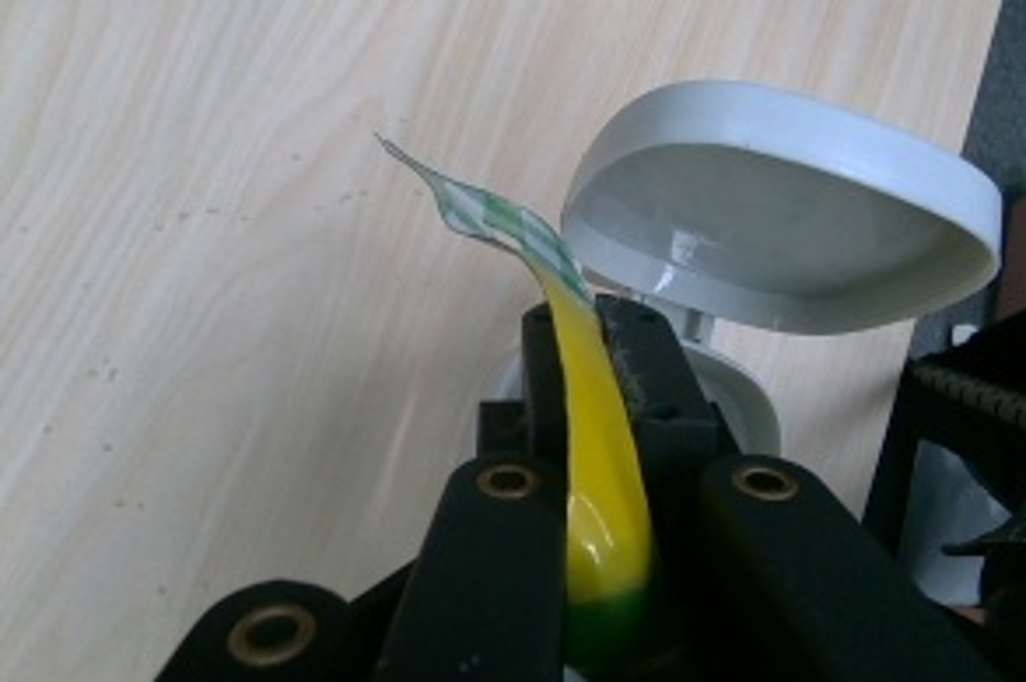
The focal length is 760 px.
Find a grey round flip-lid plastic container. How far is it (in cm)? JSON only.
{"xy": [786, 225], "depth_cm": 15.2}
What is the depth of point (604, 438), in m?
0.083
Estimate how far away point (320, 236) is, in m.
0.281
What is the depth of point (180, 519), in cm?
25.7
